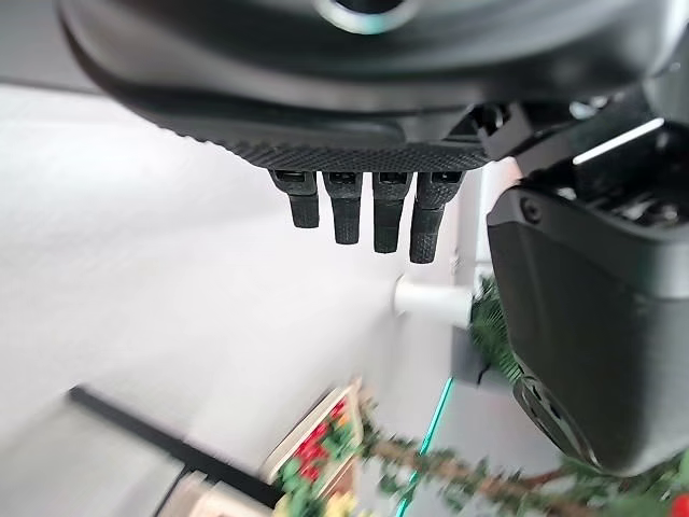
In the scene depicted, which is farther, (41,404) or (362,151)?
(41,404)

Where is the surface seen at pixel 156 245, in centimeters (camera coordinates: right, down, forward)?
(-42.0, -4.9, 67.2)

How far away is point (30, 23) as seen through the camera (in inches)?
11.33

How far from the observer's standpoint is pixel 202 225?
76.3 centimetres

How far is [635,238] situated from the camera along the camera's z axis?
1.96 inches

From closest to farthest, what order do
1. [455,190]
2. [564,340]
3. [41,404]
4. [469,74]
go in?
[469,74] → [564,340] → [455,190] → [41,404]

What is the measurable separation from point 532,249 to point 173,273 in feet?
2.559

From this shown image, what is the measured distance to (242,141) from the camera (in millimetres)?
67

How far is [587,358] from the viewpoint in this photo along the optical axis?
0.220 feet

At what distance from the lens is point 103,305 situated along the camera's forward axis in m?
0.596

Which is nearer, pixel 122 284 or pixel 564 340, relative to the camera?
pixel 564 340

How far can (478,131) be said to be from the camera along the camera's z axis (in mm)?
65

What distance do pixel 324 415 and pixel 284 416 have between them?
0.160m

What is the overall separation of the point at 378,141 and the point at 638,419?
0.074 meters

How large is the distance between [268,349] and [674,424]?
1018 mm

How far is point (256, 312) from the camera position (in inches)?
37.00

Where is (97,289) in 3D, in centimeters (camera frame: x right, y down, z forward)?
(-47.1, 3.6, 58.5)

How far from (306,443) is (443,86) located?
1.260 metres

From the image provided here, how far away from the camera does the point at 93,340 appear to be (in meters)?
0.583

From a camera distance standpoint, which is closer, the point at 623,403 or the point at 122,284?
the point at 623,403

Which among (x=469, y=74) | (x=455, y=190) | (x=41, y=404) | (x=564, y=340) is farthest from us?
(x=41, y=404)

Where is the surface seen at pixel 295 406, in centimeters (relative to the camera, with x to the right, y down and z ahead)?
(-23.0, 48.0, 114.4)

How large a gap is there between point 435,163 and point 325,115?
1.46 inches
